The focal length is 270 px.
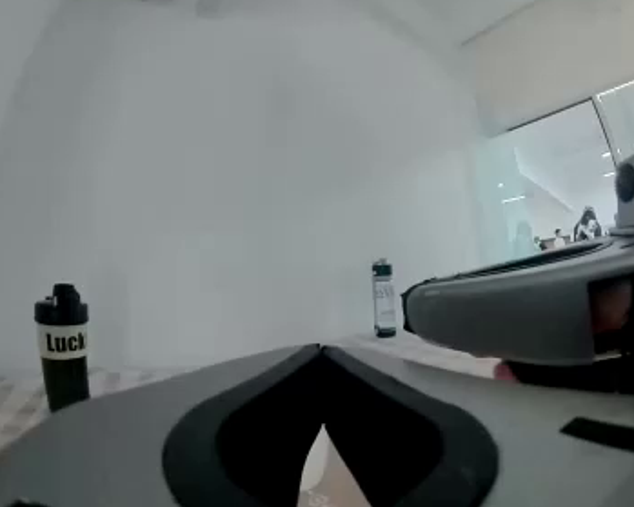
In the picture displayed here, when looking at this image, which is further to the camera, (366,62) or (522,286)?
(366,62)

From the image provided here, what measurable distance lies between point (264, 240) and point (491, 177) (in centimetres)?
171.0

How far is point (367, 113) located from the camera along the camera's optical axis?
3.232 feet

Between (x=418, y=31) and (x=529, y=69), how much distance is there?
47.82 inches

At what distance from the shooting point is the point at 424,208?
113.5 cm

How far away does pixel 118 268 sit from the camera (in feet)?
1.70

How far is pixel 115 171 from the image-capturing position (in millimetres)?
512

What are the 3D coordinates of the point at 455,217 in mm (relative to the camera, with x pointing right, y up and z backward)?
(700, 169, -1284)

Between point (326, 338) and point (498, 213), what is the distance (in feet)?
5.10

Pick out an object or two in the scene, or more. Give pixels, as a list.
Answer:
- slim bottle (384, 298)
- black bottle (62, 349)

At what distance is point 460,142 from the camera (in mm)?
1435

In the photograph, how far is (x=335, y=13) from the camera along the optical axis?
94.1cm

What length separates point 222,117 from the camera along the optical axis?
65.4 cm

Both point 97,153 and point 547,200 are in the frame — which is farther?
point 547,200

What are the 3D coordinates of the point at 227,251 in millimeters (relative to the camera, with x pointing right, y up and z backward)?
(-217, 1, -660)

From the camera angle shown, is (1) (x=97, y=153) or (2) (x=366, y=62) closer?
(1) (x=97, y=153)

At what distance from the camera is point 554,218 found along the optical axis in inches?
81.80

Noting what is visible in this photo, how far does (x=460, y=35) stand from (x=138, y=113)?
3067mm
